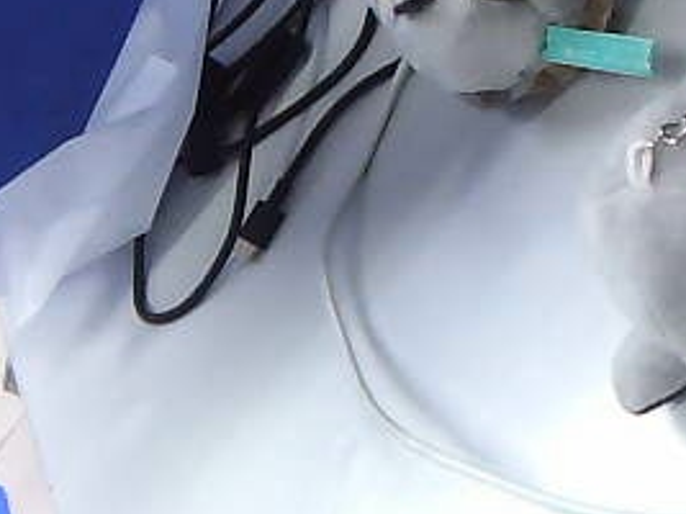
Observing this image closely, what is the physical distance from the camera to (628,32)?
35.4 cm

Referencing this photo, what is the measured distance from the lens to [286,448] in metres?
0.389

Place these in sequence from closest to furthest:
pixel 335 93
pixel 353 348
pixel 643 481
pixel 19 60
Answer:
pixel 643 481, pixel 353 348, pixel 335 93, pixel 19 60

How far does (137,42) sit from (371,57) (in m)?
0.121

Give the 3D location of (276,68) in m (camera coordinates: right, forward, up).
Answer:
(-0.027, 0.495, 0.079)

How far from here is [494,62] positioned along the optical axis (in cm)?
33.8

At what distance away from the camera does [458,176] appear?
1.264ft

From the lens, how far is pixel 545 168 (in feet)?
1.164

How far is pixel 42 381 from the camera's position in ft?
1.750

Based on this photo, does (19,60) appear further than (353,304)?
Yes

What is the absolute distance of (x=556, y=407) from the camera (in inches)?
12.25

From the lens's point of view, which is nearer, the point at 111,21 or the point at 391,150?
the point at 391,150

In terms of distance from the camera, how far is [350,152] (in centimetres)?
43.7

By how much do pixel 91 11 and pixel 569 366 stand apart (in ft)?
1.137

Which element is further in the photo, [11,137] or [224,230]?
[11,137]

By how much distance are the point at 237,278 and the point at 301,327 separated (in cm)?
5.3

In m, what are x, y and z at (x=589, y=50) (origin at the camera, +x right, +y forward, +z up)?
(0.069, 0.324, 0.058)

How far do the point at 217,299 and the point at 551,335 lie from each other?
0.566 ft

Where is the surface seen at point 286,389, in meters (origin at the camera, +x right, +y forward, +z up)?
(-0.019, 0.403, -0.045)

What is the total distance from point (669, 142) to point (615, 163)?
0.60 inches

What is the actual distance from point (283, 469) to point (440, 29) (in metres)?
0.151

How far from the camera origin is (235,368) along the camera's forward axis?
43.0cm

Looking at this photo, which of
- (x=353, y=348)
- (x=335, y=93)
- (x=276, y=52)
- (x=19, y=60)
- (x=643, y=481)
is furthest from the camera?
(x=19, y=60)
